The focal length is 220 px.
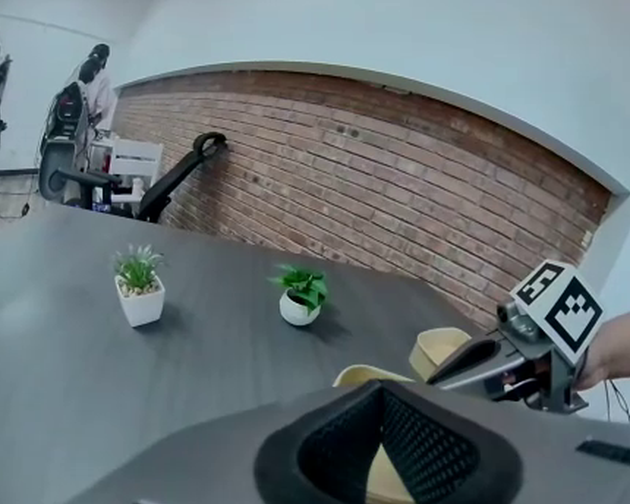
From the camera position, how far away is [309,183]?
3.431 feet

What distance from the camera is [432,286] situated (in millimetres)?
790

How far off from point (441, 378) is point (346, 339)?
0.17 m

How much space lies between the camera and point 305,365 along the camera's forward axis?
10.63 inches

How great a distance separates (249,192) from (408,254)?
915 mm

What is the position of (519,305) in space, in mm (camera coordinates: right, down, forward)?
(203, 52, 157)

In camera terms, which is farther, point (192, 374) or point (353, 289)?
point (353, 289)

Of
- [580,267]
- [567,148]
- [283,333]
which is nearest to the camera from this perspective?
[283,333]

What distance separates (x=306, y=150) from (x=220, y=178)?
25.53 inches

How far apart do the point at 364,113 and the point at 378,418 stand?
1059 millimetres

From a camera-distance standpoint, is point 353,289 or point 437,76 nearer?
point 353,289

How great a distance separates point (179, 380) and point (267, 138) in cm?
121.3

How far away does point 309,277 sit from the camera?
1.132 feet

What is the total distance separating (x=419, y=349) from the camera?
0.29 metres

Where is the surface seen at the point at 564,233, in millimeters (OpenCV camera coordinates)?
(902, -96, 489)

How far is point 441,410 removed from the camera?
0.06 m

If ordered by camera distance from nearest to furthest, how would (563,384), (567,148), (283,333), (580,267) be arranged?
1. (563,384)
2. (283,333)
3. (567,148)
4. (580,267)

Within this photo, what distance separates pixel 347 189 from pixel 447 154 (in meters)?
0.44

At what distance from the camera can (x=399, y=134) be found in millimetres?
805

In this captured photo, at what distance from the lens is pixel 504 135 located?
0.58m

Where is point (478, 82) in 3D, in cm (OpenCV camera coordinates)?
(49.9, -59.7, 51.5)

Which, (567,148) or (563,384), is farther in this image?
(567,148)

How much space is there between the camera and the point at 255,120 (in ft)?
3.94
